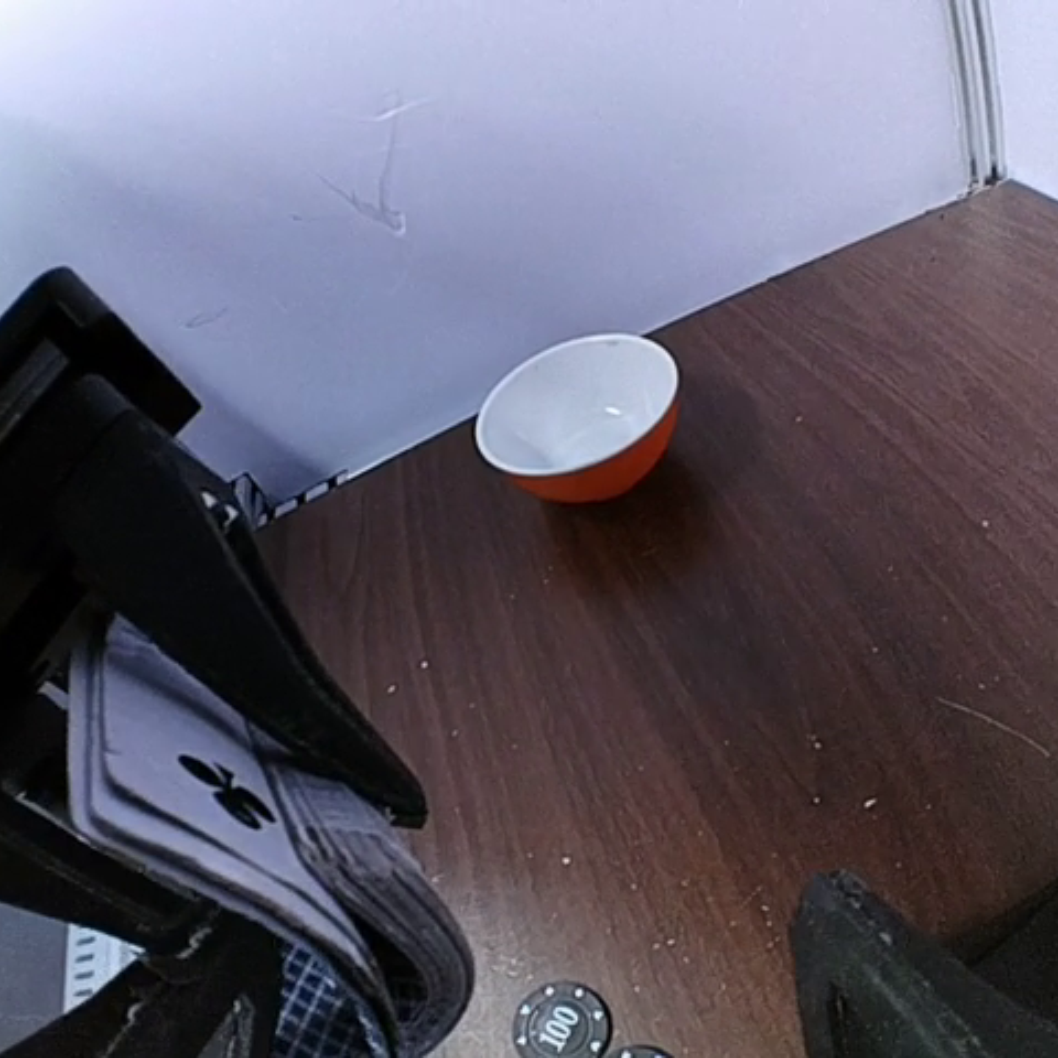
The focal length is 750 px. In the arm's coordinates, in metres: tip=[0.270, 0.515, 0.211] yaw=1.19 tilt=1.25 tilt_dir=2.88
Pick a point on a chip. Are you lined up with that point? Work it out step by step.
Chip: pixel (565, 1019)
Where the gripper would land if it went straight down: (721, 1046)
Offset right in the image ~ -0.059 m
Offset up in the image ~ 0.018 m
Image right, in the arm's axes = (cos(yaw), sin(yaw)) = (cos(1.19), sin(1.19)) = (0.372, 0.928)
Image up, in the arm's axes = (-sin(yaw), cos(yaw)) = (-0.928, 0.372)
Move = offset right * image right + offset up * image up = -0.059 * (0.372, 0.928) + 0.018 * (-0.928, 0.372) = (-0.039, -0.048) m
Goal = tip + move = (0.270, 0.515) + (-0.039, -0.048) = (0.231, 0.467) m
Length of the move = sqrt((-0.039)**2 + (-0.048)**2) = 0.062 m
Lined up (within 0.02 m)? 0.062 >= 0.02, so no
